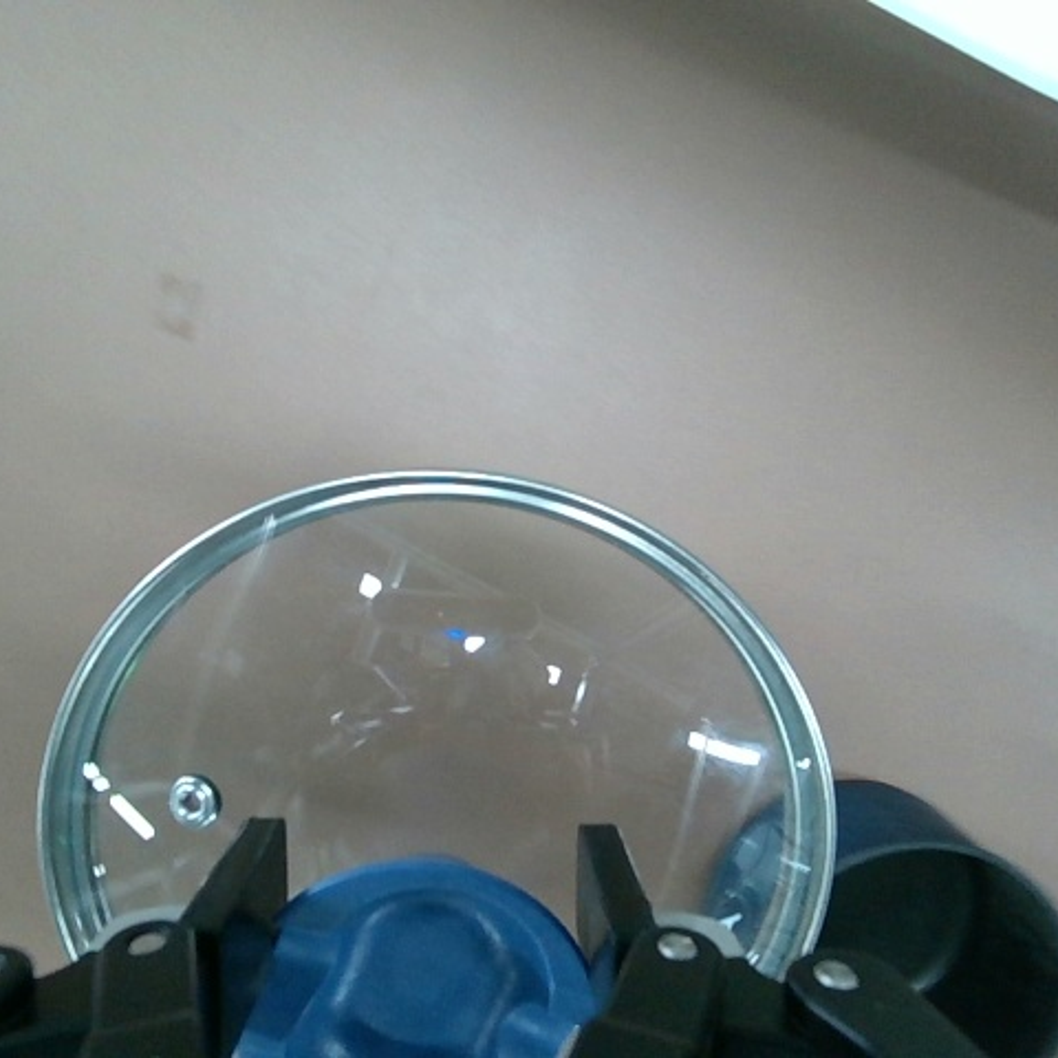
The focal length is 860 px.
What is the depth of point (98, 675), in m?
0.185
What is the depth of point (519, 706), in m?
0.440
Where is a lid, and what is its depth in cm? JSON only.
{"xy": [333, 688], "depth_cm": 42.9}
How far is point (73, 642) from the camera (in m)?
0.469
